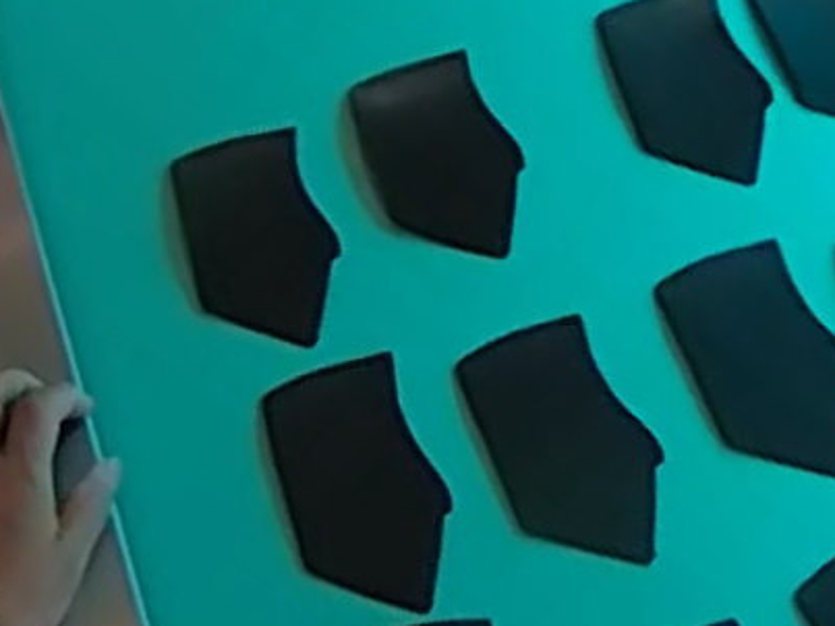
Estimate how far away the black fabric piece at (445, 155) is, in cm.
82.1
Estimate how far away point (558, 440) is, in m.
0.744
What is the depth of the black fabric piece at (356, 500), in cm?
74.0
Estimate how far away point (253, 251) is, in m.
0.798
